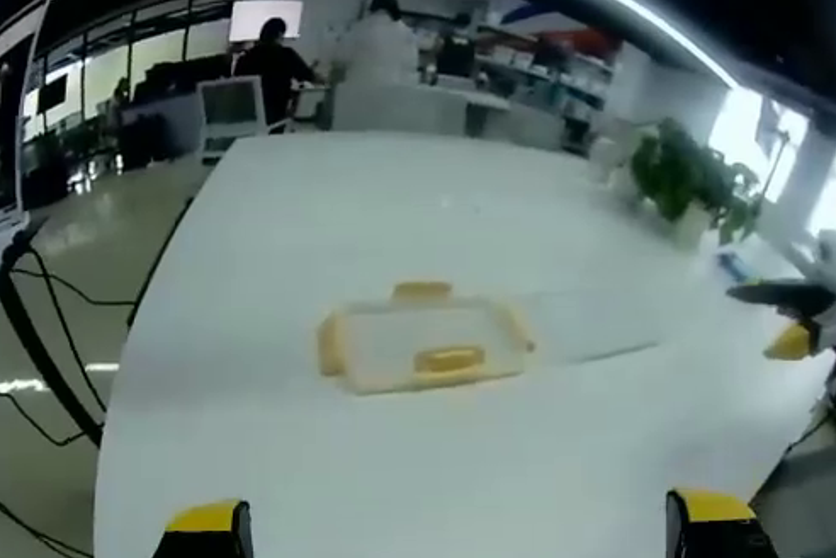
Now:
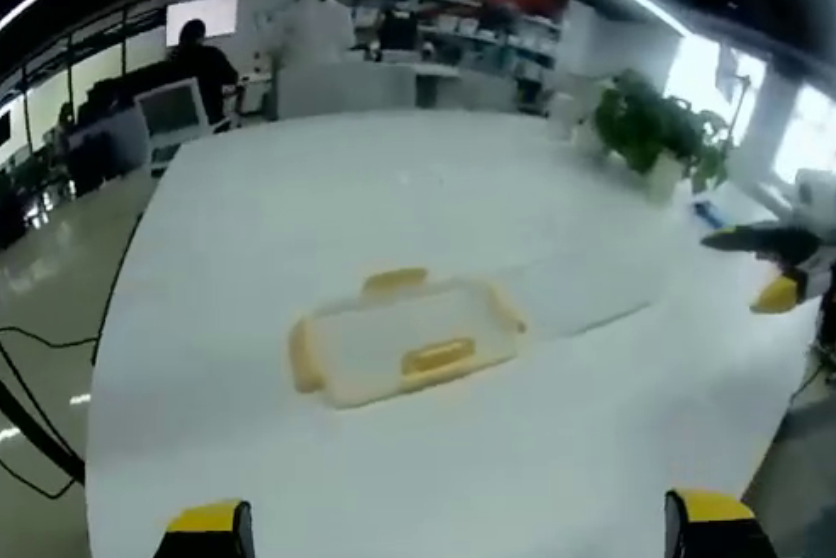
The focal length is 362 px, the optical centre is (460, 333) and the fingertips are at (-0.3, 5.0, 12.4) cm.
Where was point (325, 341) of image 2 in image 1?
[353, 335]
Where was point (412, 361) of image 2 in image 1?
[425, 360]
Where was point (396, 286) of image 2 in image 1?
[423, 296]
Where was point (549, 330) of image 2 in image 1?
[560, 355]
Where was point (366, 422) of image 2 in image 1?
[379, 412]
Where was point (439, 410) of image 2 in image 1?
[449, 411]
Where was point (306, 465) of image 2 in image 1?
[317, 439]
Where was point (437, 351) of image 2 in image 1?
[450, 354]
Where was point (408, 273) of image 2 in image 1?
[435, 285]
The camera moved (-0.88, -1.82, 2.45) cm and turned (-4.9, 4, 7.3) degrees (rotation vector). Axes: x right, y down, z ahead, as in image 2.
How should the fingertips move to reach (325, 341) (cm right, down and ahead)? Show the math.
In image 1: (353, 335)
Lens distortion: small
Without the rotation = (353, 335) rotated by (4.9, -4, -7.3) degrees = (324, 319)
Shift in y = 319 - 341 = -22 px
Pixels from centre = 319 - 333 = -14 px
Depth = (focal length · move down - pixels from centre · move ahead) / shift = (362 · (-1.82) - (-14) · 2.45) / (-22) = (-658.84 - (-34.3)) / (-22) = -624.54 / (-22) = 28.4 cm
Right of the camera ≈ -11.1 cm
Down from the camera ≈ 0.7 cm
From the fingertips = (right, down, depth) - fingertips = (-11.1, 0.7, 28.4) - (-0.3, 5.0, 12.4) = (-10.8, -4.3, 16.0) cm
Between the fingers? no
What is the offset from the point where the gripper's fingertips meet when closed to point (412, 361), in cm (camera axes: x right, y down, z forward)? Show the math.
In image 1: (425, 360)
Lens distortion: small
Without the rotation = (425, 360) rotated by (4.9, -4, -7.3) degrees = (401, 335)
Shift in y = 335 - 361 = -26 px
Pixels from centre = 335 - 333 = 2 px
Depth = (focal length · move down - pixels from centre · move ahead) / shift = (362 · (-1.82) - 2 · 2.45) / (-26) = (-658.84 - 4.9) / (-26) = -663.74 / (-26) = 25.5 cm
Right of the camera = (x - centre x) · depth / focal length = (412 - 460) · 25.5 / 362 = -3.4 cm
Down from the camera = (y - centre y) · depth / focal length = (361 - 333) · 25.5 / 362 = 2.0 cm
From the fingertips = (right, down, depth) - fingertips = (-3.4, 2.0, 25.5) - (-0.3, 5.0, 12.4) = (-3.1, -3.0, 13.1) cm
Between the fingers? no
